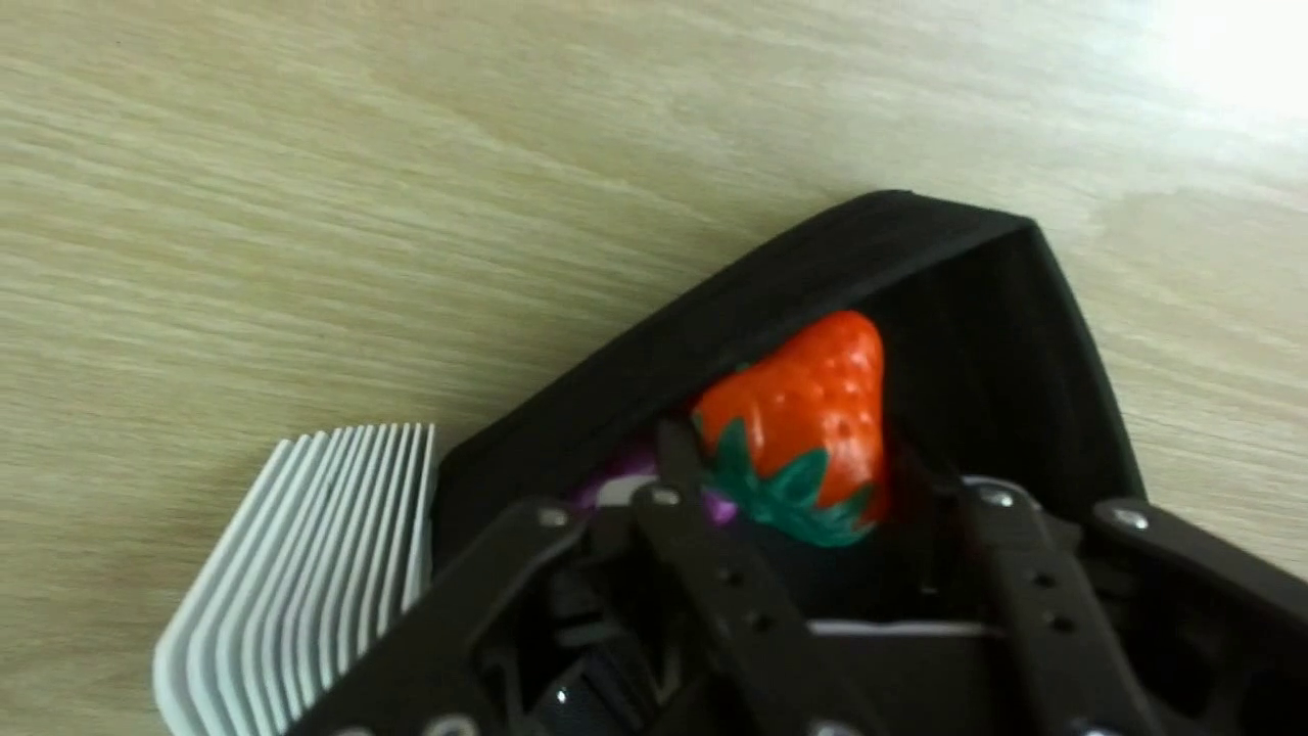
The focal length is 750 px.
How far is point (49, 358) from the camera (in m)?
0.192
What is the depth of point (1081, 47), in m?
0.228
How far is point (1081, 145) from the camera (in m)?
0.239
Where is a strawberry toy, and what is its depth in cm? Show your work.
Pixel: (788, 415)
Endpoints: (786, 342), (793, 536)
Apparent size = √((793 − 786)² + (536 − 342)²) = 194 px
Real size ≈ 4.0 cm
Distance = focal length × real size ÷ apparent size = 750 × 4.0 ÷ 194 = 15.5 cm
